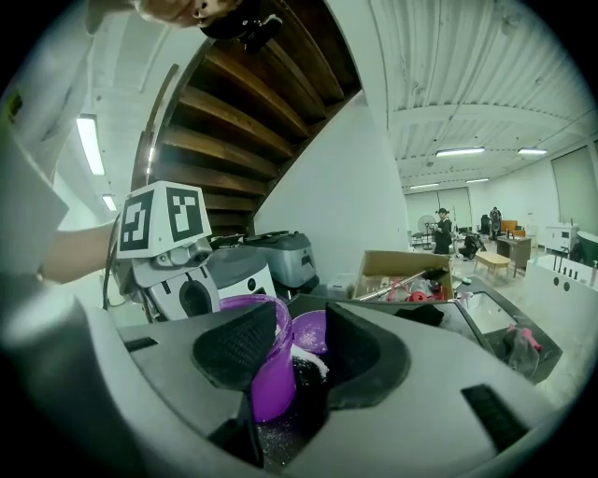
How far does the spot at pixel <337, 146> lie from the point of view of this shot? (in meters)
1.244 meters
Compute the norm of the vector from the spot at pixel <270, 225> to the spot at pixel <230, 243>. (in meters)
1.177 meters
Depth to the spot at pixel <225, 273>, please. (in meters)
0.477 meters
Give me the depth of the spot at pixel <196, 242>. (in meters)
0.138 meters
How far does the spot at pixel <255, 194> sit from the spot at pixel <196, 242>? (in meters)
1.648 meters
